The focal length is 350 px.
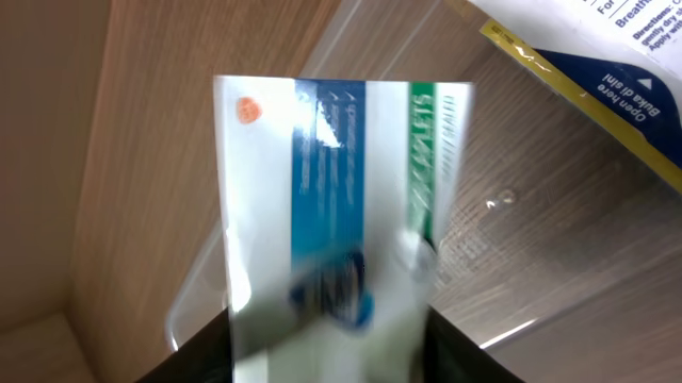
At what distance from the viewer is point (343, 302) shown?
0.072 m

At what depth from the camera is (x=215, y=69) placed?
27.7 centimetres

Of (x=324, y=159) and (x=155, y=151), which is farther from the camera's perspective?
(x=155, y=151)

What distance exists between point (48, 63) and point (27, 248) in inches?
12.83

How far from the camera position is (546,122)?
153 millimetres

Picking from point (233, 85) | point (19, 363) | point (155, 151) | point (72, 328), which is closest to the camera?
point (233, 85)

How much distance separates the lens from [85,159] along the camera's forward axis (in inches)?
18.22

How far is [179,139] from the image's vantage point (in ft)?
1.071

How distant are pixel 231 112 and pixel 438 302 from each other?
6.90 inches

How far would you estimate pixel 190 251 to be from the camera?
354 millimetres

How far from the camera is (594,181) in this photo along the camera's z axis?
14.7 cm

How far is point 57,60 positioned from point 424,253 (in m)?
0.436

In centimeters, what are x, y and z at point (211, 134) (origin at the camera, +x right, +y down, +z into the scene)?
(-10.8, -4.8, 29.6)

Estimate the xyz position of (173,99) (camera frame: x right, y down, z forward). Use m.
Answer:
(-0.153, -0.084, 0.319)

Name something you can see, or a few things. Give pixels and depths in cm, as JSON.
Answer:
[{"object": "medicine box", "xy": [319, 213], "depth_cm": 6.9}]

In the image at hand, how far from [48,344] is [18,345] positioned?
4.2 cm

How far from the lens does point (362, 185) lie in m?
0.069

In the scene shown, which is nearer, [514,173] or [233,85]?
[233,85]
